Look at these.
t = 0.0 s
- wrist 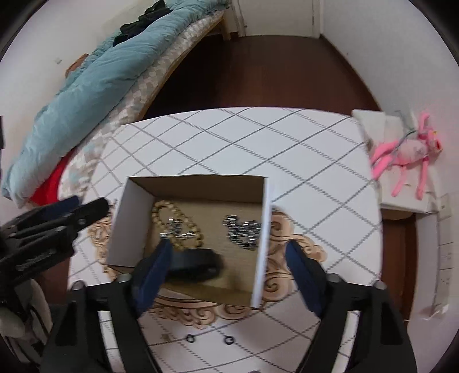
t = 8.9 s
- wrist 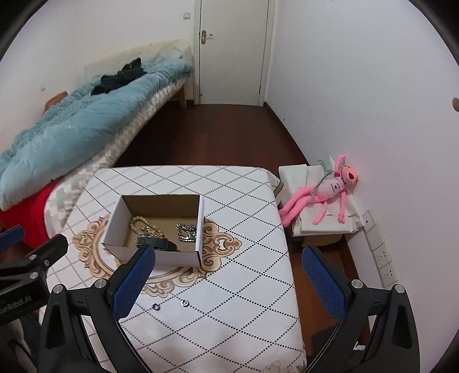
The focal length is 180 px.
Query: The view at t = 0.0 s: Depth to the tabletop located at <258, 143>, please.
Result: I'd say 261 millimetres.
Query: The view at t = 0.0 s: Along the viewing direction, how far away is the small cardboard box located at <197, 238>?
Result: 220 millimetres or so.
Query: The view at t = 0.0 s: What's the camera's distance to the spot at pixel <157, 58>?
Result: It's 480 millimetres away.
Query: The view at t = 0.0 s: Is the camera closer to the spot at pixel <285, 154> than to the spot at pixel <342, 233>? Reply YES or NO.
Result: NO.
